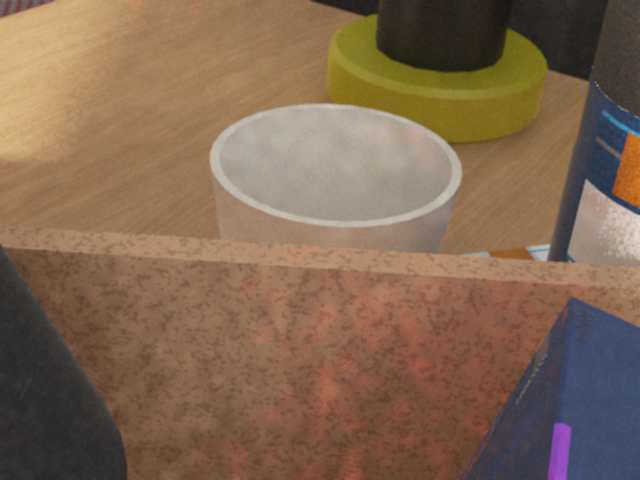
the surface at (537,141) camera distance ... 0.546 metres.
distance the surface at (505,354) to the surface at (537,141) ... 0.338 metres.
the surface at (505,354) to the surface at (82,379) depth separation ... 0.063 metres.
